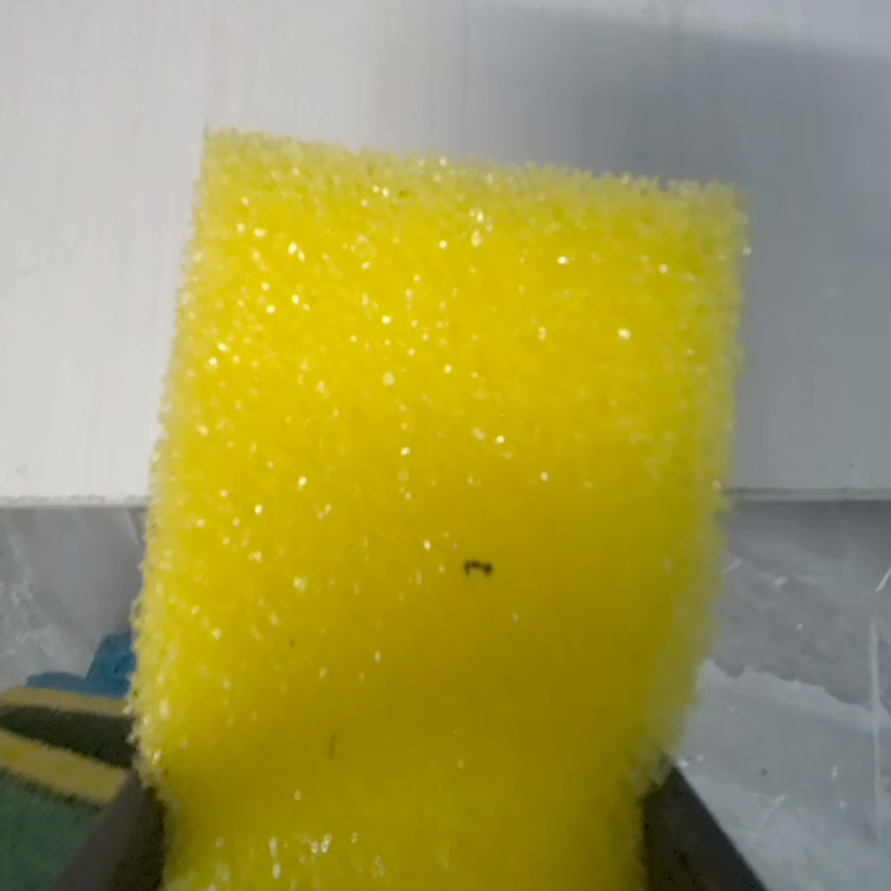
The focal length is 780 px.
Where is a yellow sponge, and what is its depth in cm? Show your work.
Position in the image: (433, 544)
Endpoints: (146, 585), (701, 648)
Size in the image = √((701 − 146)² + (648 − 585)²) = 559 px
True size ≈ 6.4 cm
Depth = focal length × true size / size in the image = 780 × 6.4 / 559 = 8.9 cm
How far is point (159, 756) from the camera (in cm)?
8.5
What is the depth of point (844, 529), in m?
0.211
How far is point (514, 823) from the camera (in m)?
0.083
